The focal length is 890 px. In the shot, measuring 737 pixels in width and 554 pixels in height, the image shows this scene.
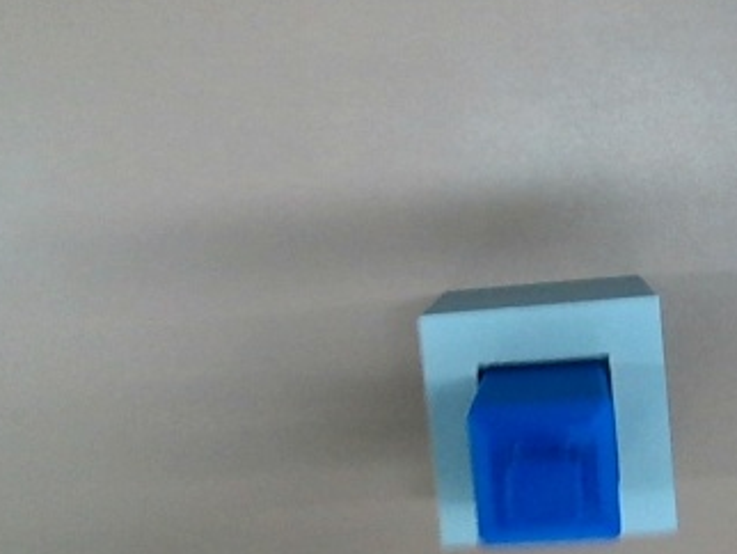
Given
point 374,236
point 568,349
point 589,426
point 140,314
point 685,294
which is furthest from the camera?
point 140,314

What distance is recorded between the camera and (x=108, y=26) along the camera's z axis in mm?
436

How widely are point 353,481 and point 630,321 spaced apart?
172 millimetres

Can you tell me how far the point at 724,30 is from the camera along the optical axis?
1.238 feet

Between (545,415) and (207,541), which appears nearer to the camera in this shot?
(545,415)

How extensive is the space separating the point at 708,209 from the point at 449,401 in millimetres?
153

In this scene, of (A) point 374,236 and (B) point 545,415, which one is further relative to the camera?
(A) point 374,236

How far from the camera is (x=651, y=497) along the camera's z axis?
1.070ft

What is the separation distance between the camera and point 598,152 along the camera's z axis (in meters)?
0.394

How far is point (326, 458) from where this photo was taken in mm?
434

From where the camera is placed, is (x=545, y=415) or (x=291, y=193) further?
(x=291, y=193)

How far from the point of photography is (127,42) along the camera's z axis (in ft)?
1.428

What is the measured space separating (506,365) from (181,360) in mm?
179

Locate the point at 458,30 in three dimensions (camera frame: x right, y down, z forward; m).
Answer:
(0.042, -0.113, 0.402)

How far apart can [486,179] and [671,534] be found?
0.189 metres

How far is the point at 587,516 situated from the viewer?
27.5 centimetres

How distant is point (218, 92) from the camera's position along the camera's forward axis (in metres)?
0.428

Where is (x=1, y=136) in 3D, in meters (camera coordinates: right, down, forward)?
(-0.174, -0.068, 0.452)

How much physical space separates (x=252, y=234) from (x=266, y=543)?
0.151 m

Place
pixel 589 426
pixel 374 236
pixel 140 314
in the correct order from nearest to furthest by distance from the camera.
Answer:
pixel 589 426, pixel 374 236, pixel 140 314

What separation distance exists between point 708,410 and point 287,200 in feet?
0.725

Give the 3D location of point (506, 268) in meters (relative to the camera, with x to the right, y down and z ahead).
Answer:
(0.065, -0.004, 0.407)

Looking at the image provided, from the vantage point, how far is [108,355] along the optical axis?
1.482 ft
